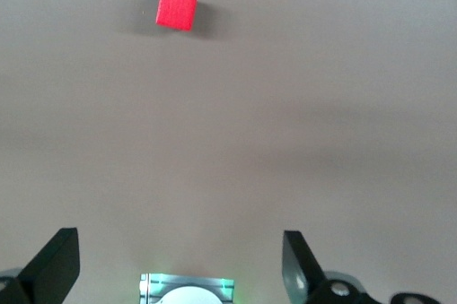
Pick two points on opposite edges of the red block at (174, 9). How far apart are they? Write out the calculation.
Real span: about 5.6 cm
Opposite edges: (157, 6), (195, 13)
Apparent span = sqrt((195 - 157)^2 + (13 - 6)^2) = 39 px
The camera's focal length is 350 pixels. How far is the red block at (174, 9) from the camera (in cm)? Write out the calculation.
Distance from the camera = focal length * real span / apparent span = 350 * 5.6 / 39 = 50.3 cm
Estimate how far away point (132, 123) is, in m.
0.626
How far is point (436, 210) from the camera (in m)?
0.681
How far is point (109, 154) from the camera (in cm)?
64.3
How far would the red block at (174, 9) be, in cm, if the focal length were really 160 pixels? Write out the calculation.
Distance from the camera = focal length * real span / apparent span = 160 * 5.6 / 39 = 23.0 cm
